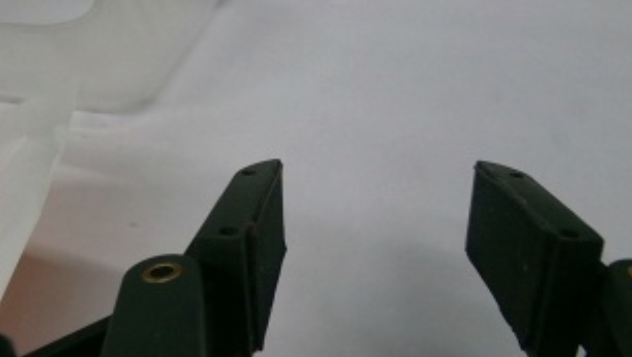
the tub at (110, 25) observed depth (mm): 181
the surface at (515, 320) observed depth (mm): 80
the surface at (519, 296) observed depth (mm): 79
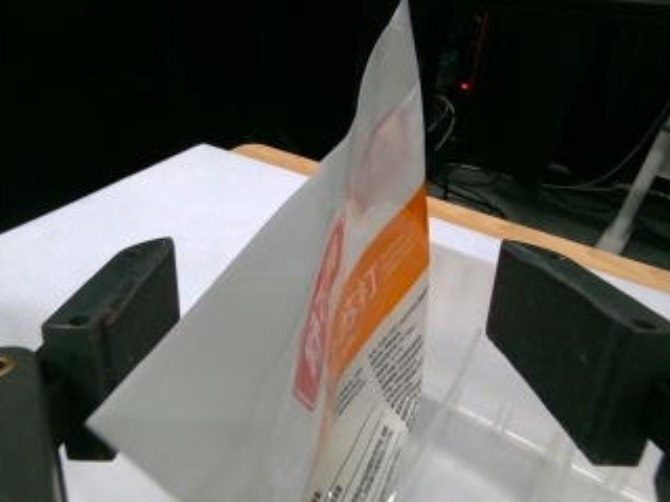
the surface at (520, 178) observed depth (mm): 1597
the surface at (606, 160) observed depth (mm): 1753
the surface at (557, 111) observed depth (mm): 1380
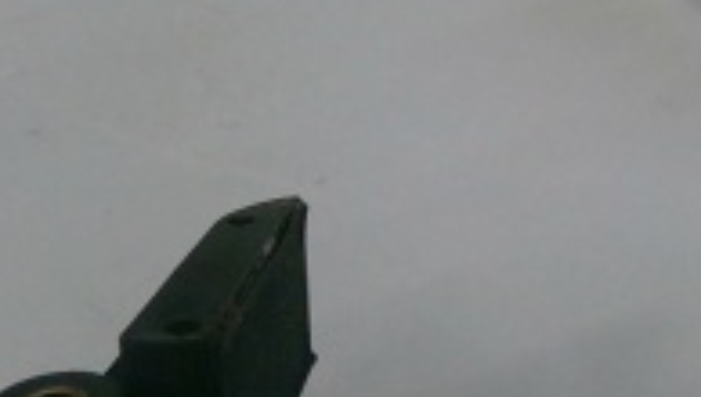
the surface at (623, 45) observed depth (mm): 216
the surface at (518, 211) observed depth (mm): 184
the surface at (507, 258) observed depth (mm): 176
